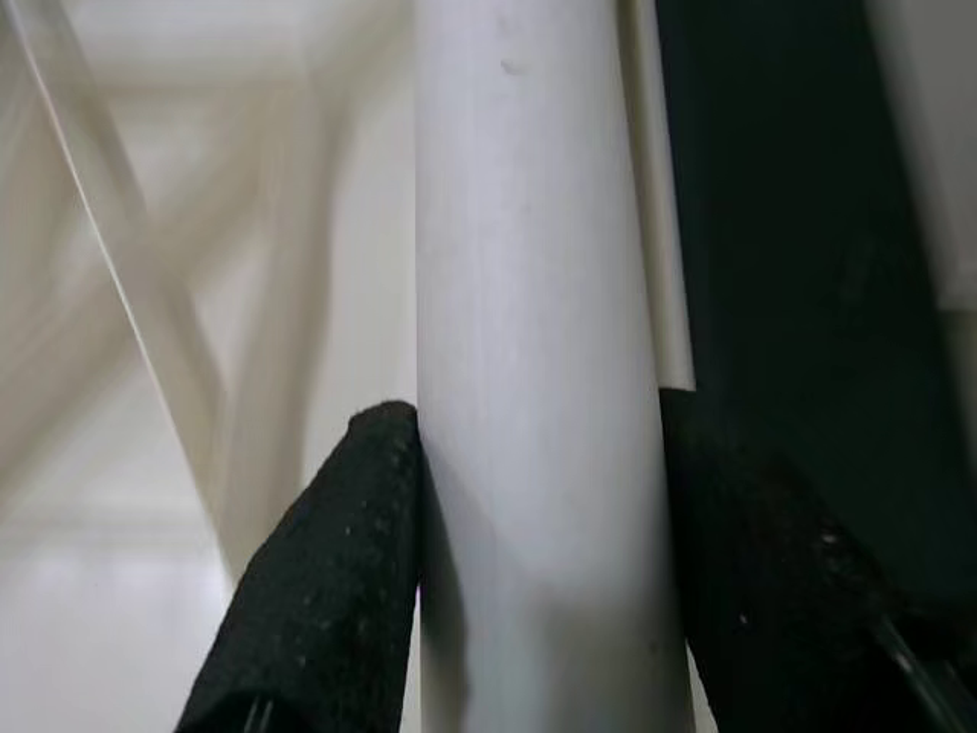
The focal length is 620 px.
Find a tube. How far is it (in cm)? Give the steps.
Pixel: (535, 367)
Endpoints: (418, 379), (652, 356)
Apparent size = sqrt((652 - 418)**2 + (379 - 356)**2) = 235 px
Real size ~ 3.2 cm
Depth = focal length * real size / apparent size = 620 * 3.2 / 235 = 8.4 cm
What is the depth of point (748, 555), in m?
0.07
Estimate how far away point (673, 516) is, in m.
0.08
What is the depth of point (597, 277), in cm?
8.4
